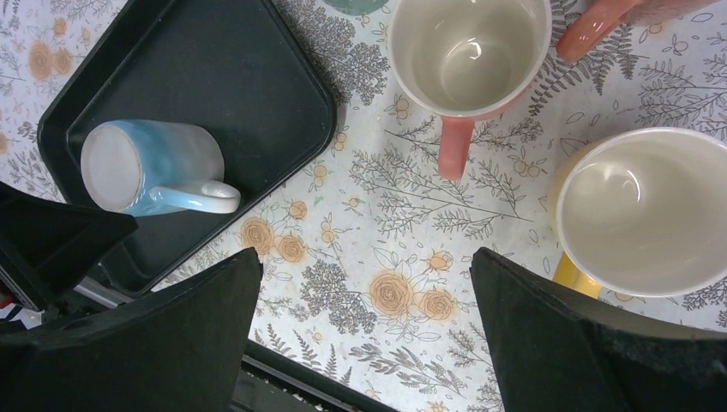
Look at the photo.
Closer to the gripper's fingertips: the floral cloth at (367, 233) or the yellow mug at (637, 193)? floral cloth
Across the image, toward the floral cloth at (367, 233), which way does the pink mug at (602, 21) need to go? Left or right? left
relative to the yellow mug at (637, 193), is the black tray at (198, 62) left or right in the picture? left
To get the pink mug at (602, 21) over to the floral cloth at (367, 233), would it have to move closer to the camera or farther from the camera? farther
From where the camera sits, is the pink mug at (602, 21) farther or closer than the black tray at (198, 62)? closer
